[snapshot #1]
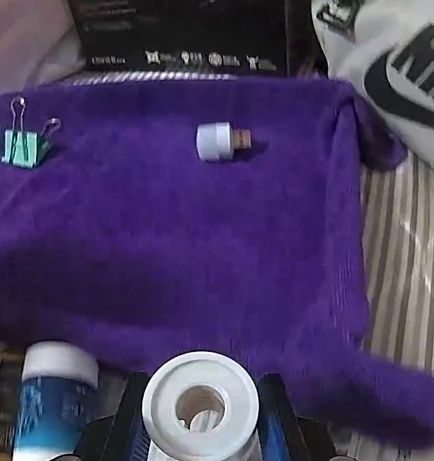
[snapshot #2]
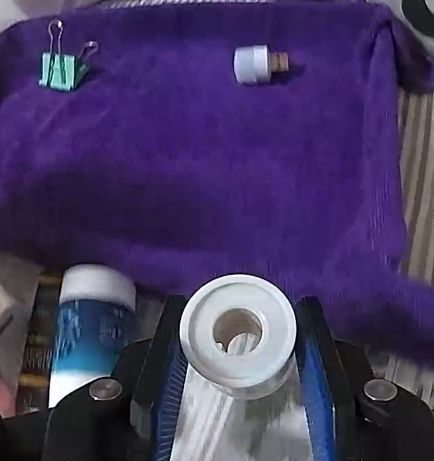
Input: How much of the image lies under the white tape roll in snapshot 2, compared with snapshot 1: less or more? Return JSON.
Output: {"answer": "more"}
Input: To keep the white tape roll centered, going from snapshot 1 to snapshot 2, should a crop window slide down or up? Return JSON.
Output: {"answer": "up"}
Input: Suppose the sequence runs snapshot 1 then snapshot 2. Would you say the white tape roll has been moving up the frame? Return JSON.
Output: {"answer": "yes"}
